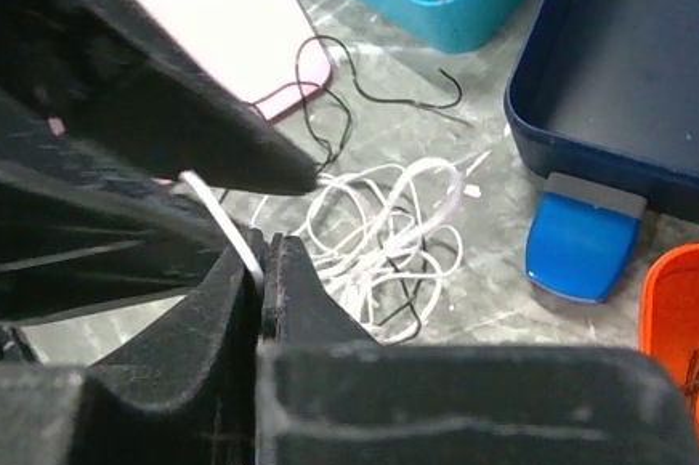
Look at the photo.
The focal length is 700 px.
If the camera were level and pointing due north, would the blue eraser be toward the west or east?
East.
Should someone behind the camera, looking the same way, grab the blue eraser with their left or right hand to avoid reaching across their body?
Right.
